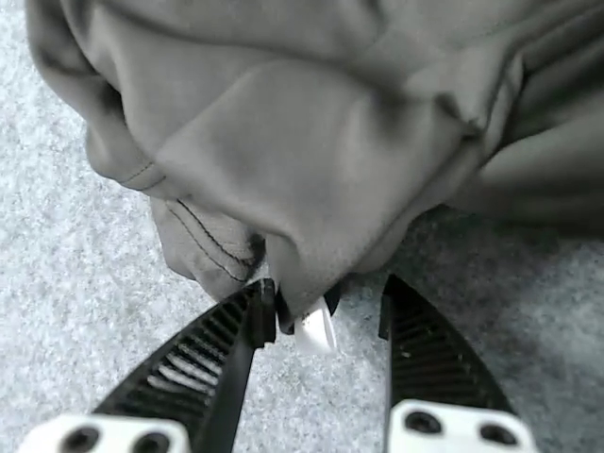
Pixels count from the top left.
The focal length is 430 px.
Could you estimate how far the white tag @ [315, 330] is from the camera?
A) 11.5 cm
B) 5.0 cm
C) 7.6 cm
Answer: A)
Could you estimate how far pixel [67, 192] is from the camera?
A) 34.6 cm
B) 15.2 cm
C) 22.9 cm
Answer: C)
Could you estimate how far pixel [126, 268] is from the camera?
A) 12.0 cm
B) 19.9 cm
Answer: B)
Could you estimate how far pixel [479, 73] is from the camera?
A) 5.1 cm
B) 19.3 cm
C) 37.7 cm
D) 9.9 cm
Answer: D)
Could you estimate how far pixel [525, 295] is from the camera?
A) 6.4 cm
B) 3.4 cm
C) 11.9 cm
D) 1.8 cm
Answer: C)
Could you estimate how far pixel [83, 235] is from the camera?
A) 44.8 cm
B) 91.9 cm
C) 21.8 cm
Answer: C)
